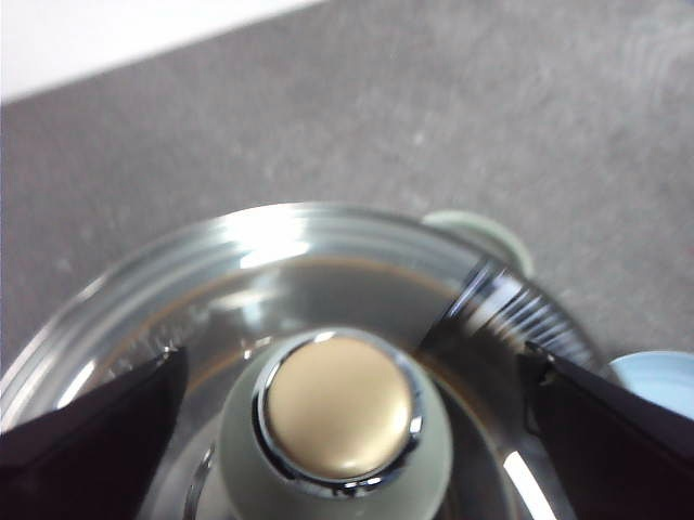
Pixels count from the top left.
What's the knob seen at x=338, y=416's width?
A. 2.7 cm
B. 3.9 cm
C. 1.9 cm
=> B.
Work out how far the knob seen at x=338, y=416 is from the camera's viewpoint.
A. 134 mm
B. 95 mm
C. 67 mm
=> A.
